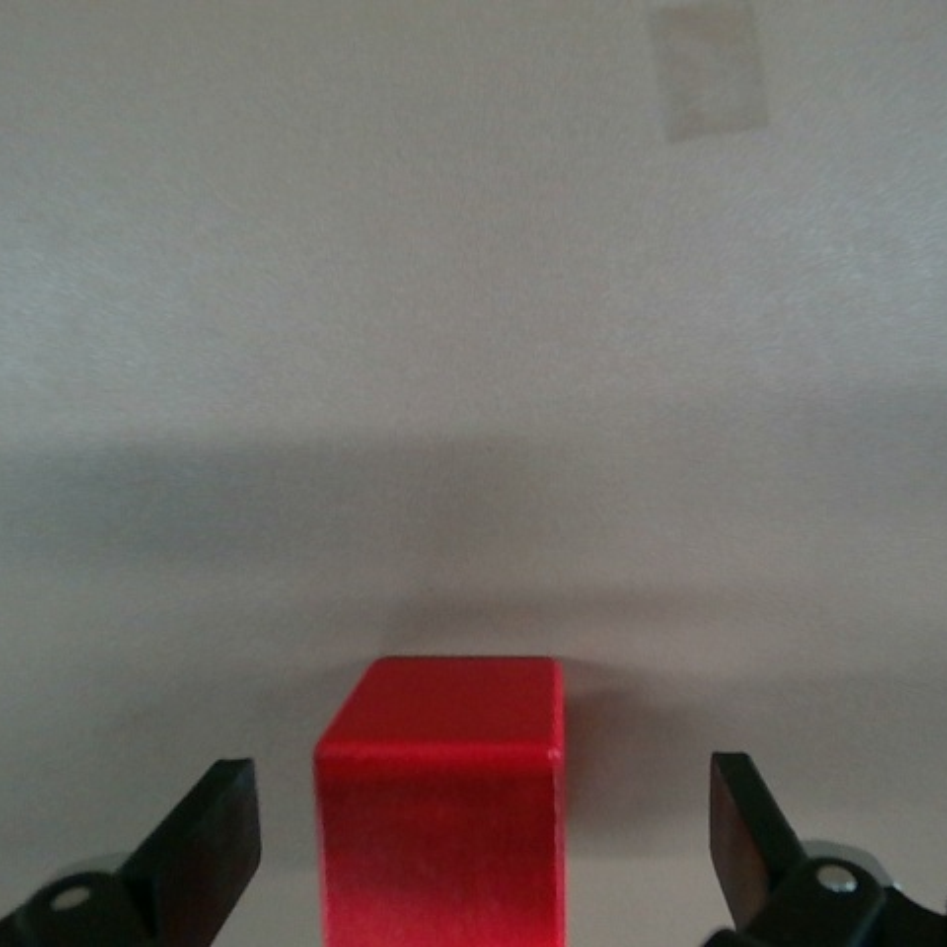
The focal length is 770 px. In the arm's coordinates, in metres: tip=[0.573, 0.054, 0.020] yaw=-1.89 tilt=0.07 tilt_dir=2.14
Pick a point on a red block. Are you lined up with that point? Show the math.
Red block: at (437, 800)
Where the gripper would land: (489, 771)
Error right in the picture ≈ -0.008 m
Error up in the picture ≈ 0.005 m (measured in the arm's xy plane; from this camera angle, the point appears below the landing spot)
Picture right, in the arm's axes = (cos(yaw), sin(yaw)) = (cos(-1.89), sin(-1.89)) = (-0.314, -0.949)
Picture up, in the arm's axes = (-sin(yaw), cos(yaw)) = (0.949, -0.314)
Move = error right × picture right + error up × picture up = -0.008 × (-0.314, -0.949) + 0.005 × (0.949, -0.314) = (0.007, 0.006) m
New position = tip + move = (0.573, 0.054) + (0.007, 0.006) = (0.580, 0.060) m
Length of the move = √(0.007² + 0.006²) = 0.009 m
Lined up (within 0.02 m)? 0.009 < 0.02, so yes
